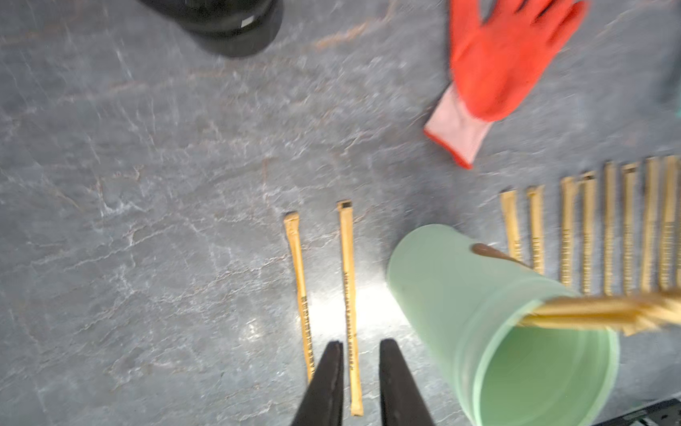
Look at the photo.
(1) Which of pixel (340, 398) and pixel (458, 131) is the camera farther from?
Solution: pixel (458, 131)
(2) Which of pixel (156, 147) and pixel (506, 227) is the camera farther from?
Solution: pixel (506, 227)
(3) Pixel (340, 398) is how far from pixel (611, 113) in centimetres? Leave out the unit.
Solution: 43.8
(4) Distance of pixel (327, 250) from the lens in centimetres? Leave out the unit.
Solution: 28.9
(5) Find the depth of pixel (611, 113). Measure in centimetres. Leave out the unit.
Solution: 30.9
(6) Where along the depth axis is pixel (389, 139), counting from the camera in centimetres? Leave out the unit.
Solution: 27.5
